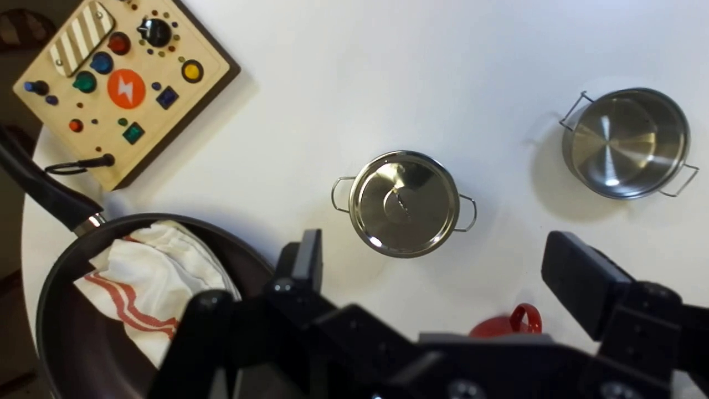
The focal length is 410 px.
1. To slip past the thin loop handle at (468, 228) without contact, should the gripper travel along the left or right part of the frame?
Left
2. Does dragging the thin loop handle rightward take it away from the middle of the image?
Yes
